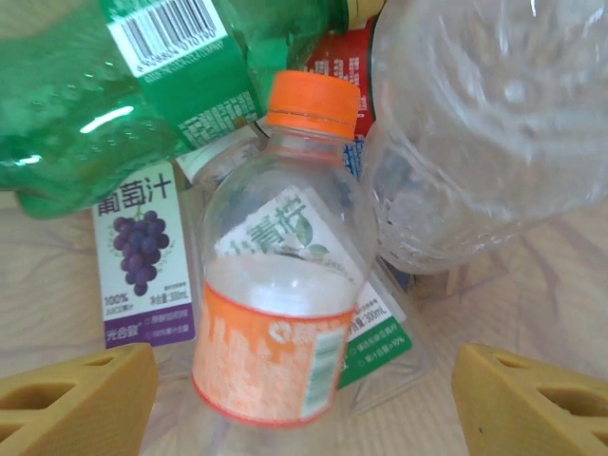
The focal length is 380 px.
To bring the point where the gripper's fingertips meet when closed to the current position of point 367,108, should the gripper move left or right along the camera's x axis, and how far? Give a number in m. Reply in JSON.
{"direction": "right", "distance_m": 0.027}

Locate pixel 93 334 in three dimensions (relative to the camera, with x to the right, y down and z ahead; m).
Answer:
(-0.110, 0.057, 0.196)

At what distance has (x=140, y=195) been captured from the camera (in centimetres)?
20.1

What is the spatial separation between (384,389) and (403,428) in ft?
0.062

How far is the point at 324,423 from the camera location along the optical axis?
0.605ft

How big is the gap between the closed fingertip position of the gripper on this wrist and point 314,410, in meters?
0.048

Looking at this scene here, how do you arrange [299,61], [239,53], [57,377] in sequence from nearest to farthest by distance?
[57,377]
[239,53]
[299,61]

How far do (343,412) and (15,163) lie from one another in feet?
0.583

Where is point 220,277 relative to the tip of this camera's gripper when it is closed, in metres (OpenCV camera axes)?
(-0.027, -0.017, 0.027)

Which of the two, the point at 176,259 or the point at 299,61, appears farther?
the point at 176,259

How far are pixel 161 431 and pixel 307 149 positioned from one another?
0.158m

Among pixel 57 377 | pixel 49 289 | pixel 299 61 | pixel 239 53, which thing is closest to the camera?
pixel 57 377

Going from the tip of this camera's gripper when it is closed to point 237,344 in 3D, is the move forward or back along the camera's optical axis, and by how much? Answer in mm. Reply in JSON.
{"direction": "forward", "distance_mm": 26}

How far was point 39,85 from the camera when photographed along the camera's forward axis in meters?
0.124

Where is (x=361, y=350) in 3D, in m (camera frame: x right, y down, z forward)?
(0.028, 0.059, 0.176)

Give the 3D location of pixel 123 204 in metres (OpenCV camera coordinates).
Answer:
(-0.097, -0.011, 0.202)

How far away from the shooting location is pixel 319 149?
0.118m

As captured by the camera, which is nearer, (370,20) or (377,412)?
(370,20)

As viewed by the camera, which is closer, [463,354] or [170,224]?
[463,354]

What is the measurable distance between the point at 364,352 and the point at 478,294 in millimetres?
62

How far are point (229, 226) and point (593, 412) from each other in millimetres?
98

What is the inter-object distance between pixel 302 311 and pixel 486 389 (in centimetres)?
5.5

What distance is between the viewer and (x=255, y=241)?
11.6 cm

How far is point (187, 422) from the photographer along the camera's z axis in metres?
0.187

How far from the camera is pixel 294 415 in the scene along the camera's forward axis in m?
0.126

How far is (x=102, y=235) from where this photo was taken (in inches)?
8.00

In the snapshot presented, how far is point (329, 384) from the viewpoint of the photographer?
13.2cm
